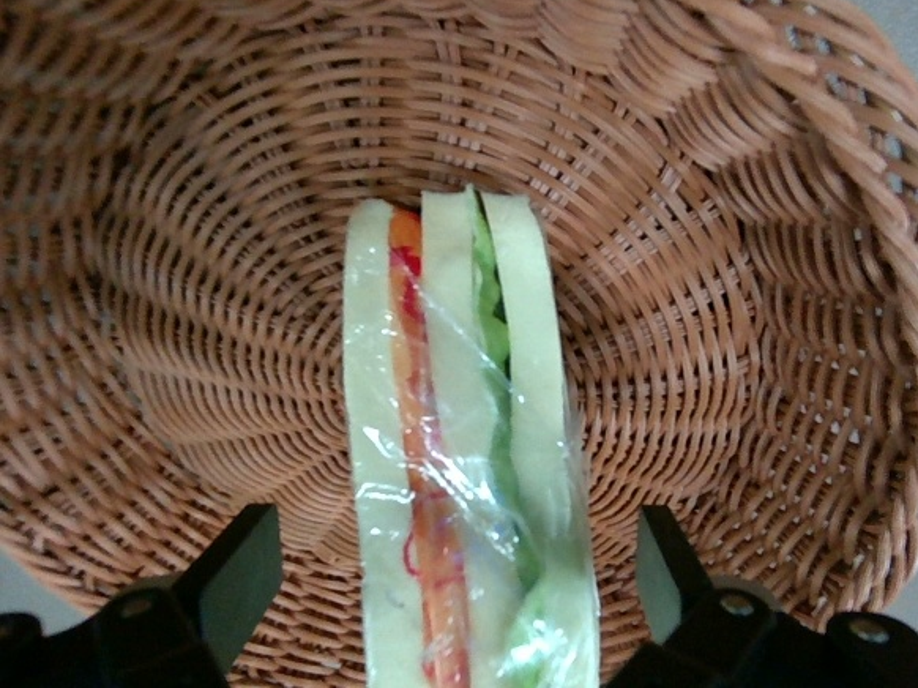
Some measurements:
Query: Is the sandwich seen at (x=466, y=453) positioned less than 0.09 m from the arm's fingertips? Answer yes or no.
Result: yes
